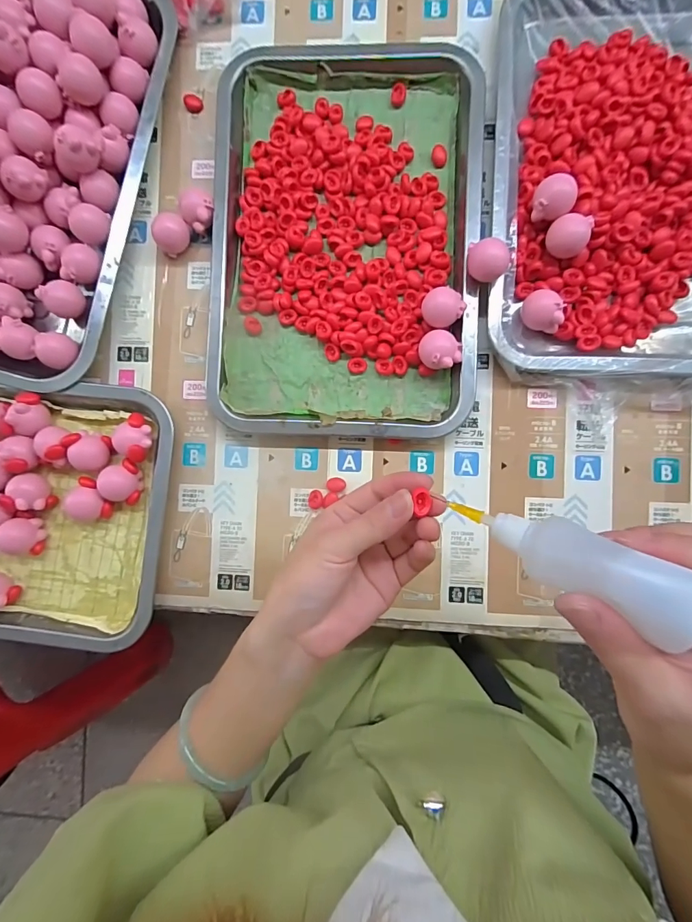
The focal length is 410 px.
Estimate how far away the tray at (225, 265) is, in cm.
32.8
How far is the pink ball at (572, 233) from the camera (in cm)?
30.9
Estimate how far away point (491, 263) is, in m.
0.295
